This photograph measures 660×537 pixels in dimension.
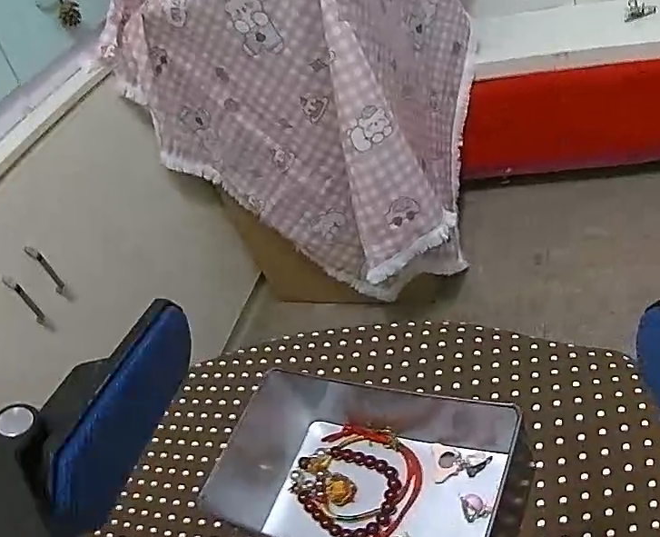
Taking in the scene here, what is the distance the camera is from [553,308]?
3.885ft

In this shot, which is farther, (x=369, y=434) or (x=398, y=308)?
(x=398, y=308)

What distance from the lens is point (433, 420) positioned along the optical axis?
0.947 feet

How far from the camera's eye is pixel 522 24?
52.62 inches

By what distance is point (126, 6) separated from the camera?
98.4cm

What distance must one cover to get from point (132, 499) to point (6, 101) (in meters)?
0.826

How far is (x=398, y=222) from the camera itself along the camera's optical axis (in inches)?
38.83

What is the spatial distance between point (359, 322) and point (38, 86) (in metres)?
0.881

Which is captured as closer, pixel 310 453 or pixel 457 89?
pixel 310 453

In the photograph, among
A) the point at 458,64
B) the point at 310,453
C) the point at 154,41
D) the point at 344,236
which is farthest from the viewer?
the point at 458,64

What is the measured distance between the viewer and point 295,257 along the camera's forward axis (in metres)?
1.321

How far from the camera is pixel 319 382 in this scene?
0.993 feet

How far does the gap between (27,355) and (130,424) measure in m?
0.892

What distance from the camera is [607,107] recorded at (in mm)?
1184

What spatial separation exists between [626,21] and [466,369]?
124.9 centimetres

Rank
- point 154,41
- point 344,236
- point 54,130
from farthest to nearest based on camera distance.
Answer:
point 344,236 → point 154,41 → point 54,130

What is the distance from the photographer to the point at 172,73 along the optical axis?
3.385 ft

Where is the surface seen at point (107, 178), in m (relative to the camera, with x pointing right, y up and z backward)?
(-0.428, 0.153, -1.004)

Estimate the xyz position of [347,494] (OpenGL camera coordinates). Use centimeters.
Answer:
(0.6, -13.2, -30.8)

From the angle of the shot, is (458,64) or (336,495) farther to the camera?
(458,64)

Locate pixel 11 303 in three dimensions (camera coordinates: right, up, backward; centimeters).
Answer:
(-52.3, -8.3, -81.7)

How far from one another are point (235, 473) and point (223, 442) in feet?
0.281

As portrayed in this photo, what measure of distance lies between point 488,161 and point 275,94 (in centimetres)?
66.7
